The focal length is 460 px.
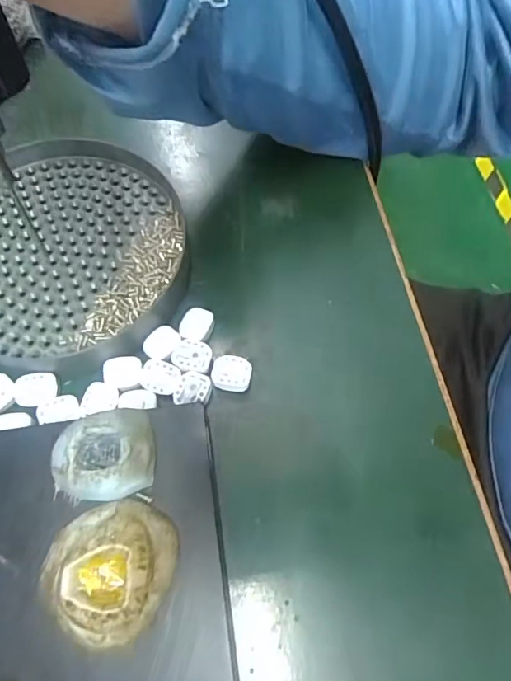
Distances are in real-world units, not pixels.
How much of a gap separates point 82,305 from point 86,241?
0.111 feet

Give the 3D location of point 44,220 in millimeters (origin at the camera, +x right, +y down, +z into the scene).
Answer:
(-101, -57, 220)

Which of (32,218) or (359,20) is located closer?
(359,20)

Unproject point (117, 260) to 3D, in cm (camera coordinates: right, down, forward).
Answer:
(-6.3, -3.7, 21.2)

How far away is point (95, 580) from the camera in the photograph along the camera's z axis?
14.4 cm

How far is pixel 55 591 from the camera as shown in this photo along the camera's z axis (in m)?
0.144

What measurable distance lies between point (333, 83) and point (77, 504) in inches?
7.60

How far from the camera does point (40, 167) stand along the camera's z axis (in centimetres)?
23.2

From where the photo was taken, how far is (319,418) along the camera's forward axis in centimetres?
40.1

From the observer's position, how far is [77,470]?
159mm

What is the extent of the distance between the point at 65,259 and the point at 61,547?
12.4 centimetres

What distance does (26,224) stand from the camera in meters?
0.219

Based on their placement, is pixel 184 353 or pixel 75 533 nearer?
pixel 75 533

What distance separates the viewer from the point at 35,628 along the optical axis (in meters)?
0.145

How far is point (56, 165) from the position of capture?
9.19 inches

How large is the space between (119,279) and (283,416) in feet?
0.758

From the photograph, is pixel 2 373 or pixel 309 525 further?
pixel 309 525

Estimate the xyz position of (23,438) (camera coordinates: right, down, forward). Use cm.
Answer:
(-8.5, 3.6, 17.0)

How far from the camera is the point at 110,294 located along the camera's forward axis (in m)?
0.202

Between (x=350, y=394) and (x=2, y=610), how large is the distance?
312 mm

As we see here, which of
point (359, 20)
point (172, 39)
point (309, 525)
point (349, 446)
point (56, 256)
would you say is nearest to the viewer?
point (172, 39)

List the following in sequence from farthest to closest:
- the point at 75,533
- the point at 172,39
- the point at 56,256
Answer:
the point at 56,256 → the point at 75,533 → the point at 172,39

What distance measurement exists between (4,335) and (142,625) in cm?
12.7
